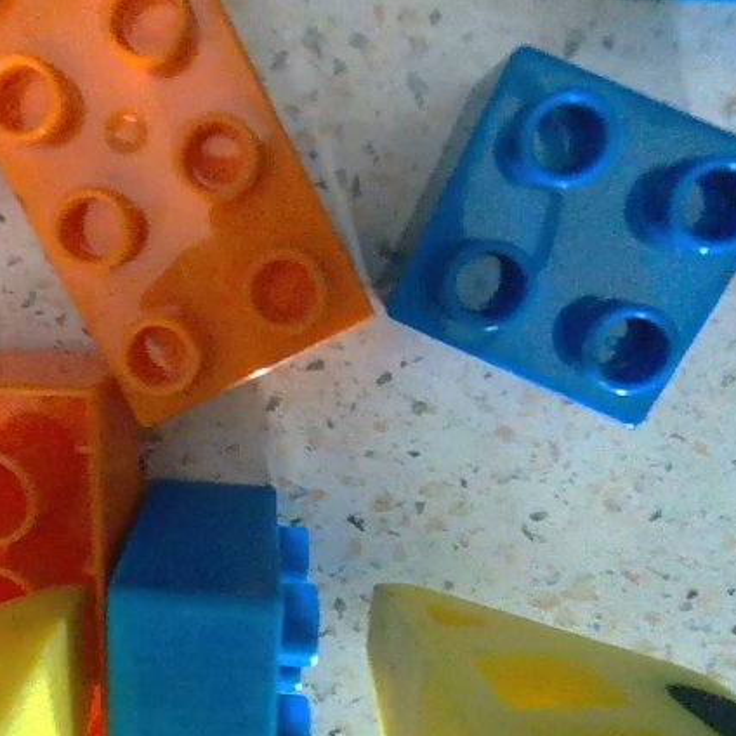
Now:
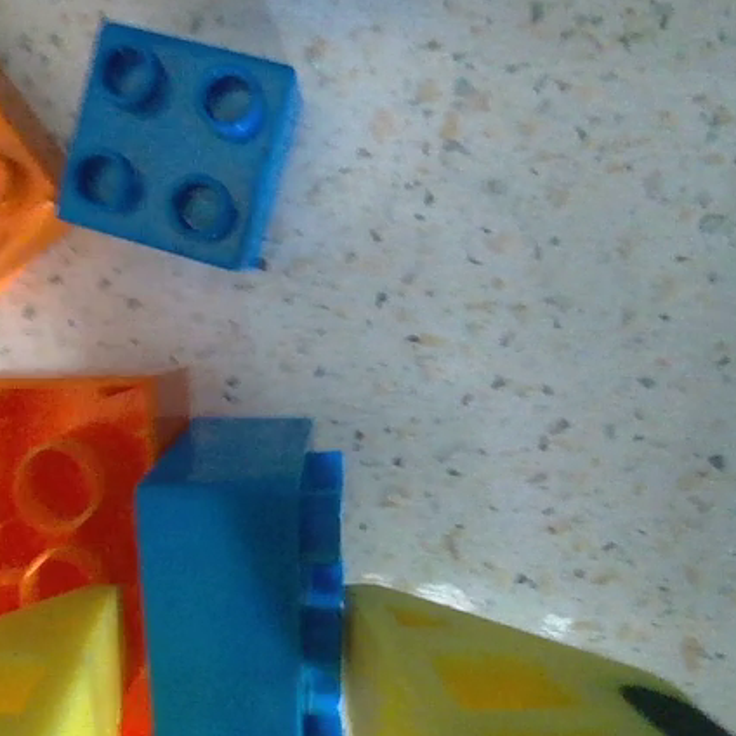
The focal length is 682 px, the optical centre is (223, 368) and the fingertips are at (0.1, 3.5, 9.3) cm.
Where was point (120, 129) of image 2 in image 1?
[510, 210]
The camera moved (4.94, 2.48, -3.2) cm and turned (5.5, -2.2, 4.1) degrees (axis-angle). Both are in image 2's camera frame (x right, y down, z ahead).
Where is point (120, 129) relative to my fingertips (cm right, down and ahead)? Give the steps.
Same point in image 1: (510, 210)
Lens distortion: small
Corrected for the turn = (510, 210) rotated by (-5.5, 2.2, -4.1) degrees = (526, 255)
Disparity in x = 526 - 120 = 406 px
Pixels from centre = 526 - 223 = 303 px
Depth = (focal length * move right - pixels from centre * move ahead) / disparity = (682 * 4.94 - 303 * (-3.2)) / 406 = (3369.08 - (-969.6)) / 406 = 4338.68 / 406 = 10.7 cm
Right of the camera = (x - centre x) * depth / focal length = (120 - 223) * 10.7 / 682 = -1.6 cm
Down from the camera = (y - centre y) * depth / focal length = (129 - 368) * 10.7 / 682 = -3.7 cm
From the fingertips = (right, down, depth) - fingertips = (-1.6, -3.7, 10.7) - (0.1, 3.5, 9.3) = (-1.7, -7.2, 1.4) cm
Between the fingers? no
